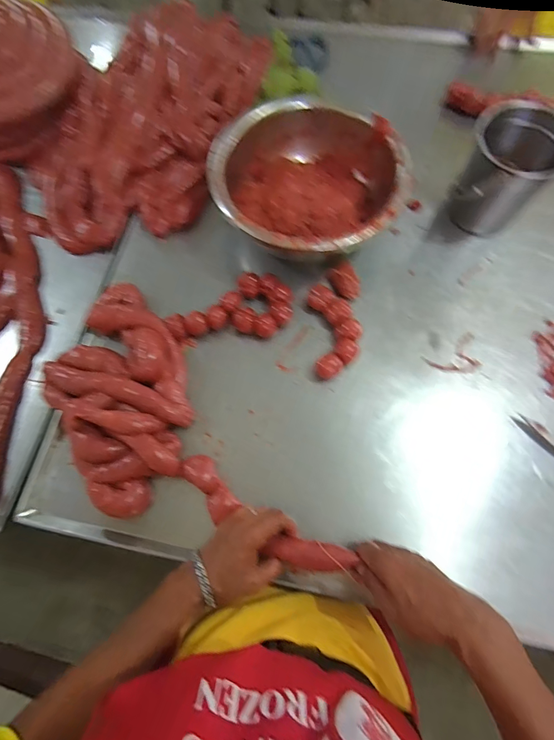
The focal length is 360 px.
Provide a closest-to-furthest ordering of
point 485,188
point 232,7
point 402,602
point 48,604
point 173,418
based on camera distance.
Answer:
1. point 402,602
2. point 173,418
3. point 485,188
4. point 48,604
5. point 232,7

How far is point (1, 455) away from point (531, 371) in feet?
2.517

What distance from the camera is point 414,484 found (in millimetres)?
497

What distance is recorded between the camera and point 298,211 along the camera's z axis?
57.2 centimetres

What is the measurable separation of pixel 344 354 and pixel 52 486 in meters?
0.440

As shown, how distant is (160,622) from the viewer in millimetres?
352

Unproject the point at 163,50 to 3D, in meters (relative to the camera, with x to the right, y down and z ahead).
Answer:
(-0.207, -0.578, 0.655)

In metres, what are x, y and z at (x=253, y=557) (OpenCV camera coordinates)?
(-0.026, 0.208, 0.389)

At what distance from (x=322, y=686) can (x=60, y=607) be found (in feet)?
4.688

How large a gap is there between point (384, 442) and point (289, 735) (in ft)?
1.142

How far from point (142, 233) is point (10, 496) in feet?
1.446

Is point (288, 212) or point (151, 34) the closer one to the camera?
point (288, 212)

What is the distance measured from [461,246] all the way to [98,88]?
689mm

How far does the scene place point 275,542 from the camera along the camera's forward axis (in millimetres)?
399

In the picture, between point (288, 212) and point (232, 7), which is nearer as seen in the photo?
point (288, 212)

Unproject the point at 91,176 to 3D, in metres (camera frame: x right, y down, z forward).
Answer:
(-0.311, -0.323, 0.598)

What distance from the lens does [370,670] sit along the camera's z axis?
36.7cm

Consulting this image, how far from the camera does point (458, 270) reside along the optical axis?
1.900 ft

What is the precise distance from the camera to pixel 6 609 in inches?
47.71

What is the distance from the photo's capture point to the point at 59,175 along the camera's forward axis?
59.8 cm

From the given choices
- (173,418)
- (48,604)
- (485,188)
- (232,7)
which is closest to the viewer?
(173,418)

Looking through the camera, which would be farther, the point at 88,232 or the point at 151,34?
the point at 151,34

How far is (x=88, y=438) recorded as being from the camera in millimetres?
454
